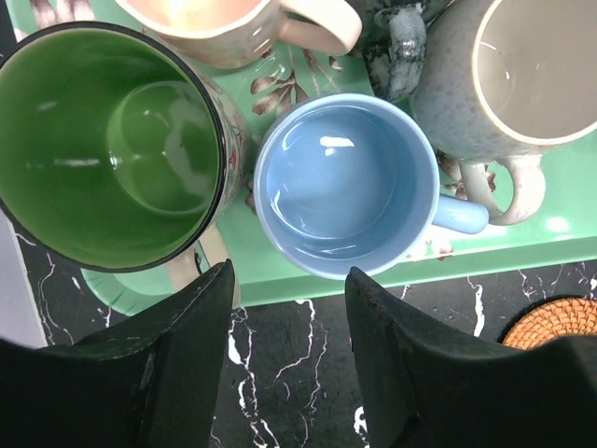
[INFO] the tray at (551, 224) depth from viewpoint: 27.1 centimeters
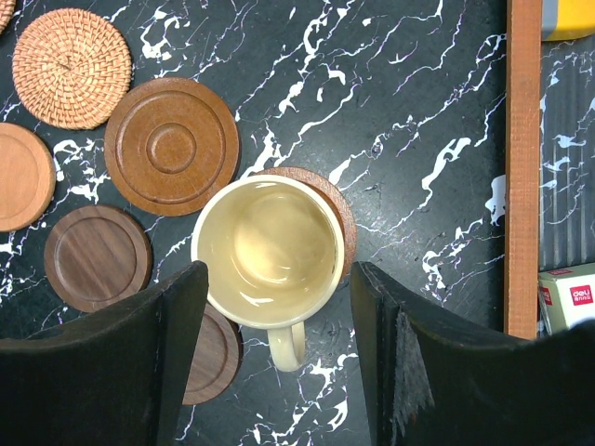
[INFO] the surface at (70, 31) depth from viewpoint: 29.3 centimeters
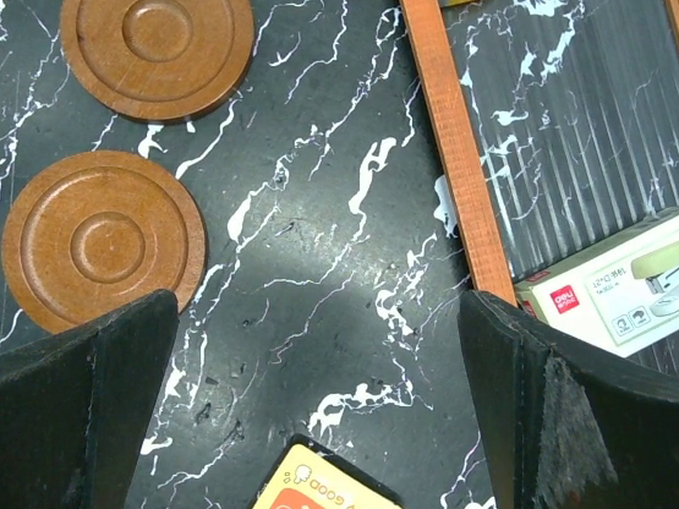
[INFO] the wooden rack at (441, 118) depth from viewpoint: 27.2 centimeters
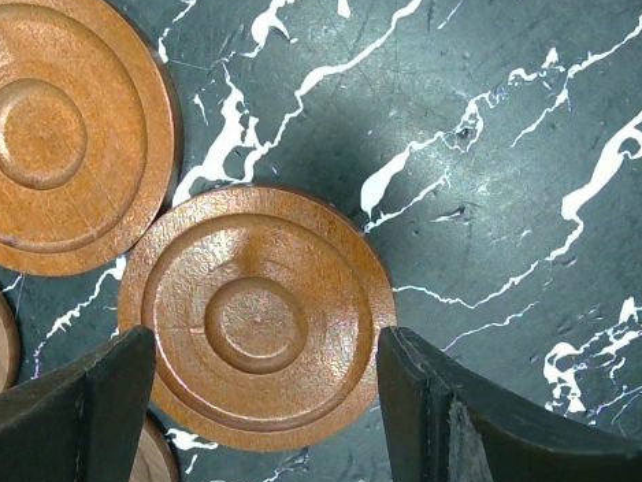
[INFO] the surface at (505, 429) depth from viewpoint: 7.6 centimeters
